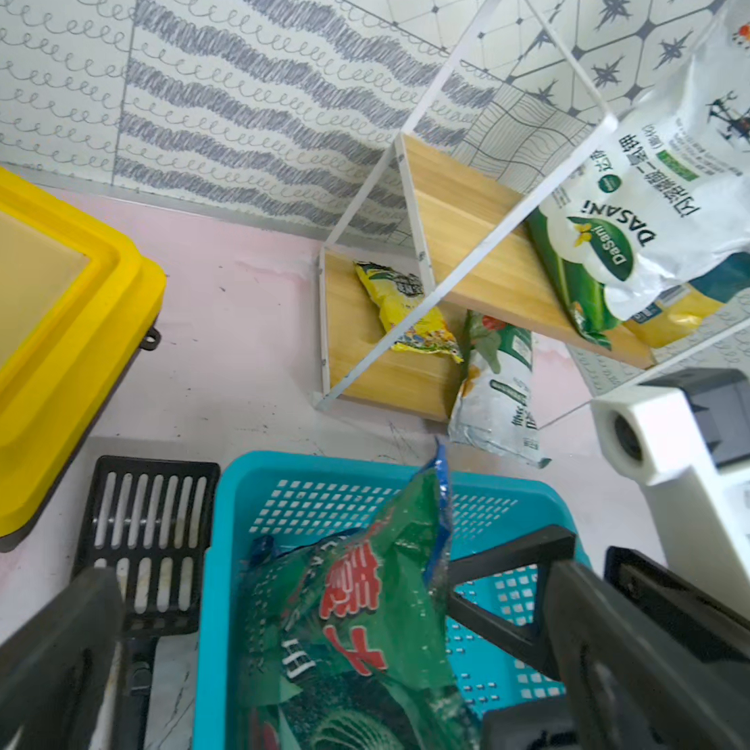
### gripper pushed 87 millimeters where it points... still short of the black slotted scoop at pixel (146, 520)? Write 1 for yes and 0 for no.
1

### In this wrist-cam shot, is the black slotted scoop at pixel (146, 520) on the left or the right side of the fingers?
Left.

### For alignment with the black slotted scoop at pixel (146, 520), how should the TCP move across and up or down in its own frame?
149 millimeters to the left and 198 millimeters down.

